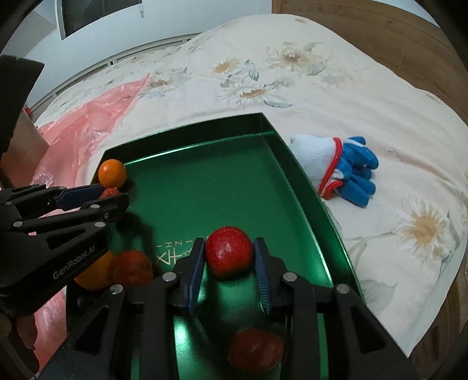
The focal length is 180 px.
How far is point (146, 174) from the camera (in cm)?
20.3
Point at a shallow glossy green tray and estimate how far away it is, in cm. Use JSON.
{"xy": [305, 182], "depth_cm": 14.0}
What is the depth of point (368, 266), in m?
0.111
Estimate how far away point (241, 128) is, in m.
0.223
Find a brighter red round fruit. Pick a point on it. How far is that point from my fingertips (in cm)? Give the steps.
Where the fingertips would meet: at (230, 245), depth ≈ 12.9 cm
Brighter red round fruit: at (229, 255), depth ≈ 9.7 cm
Forward = object depth - fingertip depth = 9.7 - 12.9 = -3.2 cm
Right of the fingertips ≈ -0.1 cm
Down from the fingertips ≈ -0.3 cm
Straight-line distance = √(forward² + right² + down²) = √((-3.2)² + (-0.1)² + (-0.3)²) = 3.2 cm
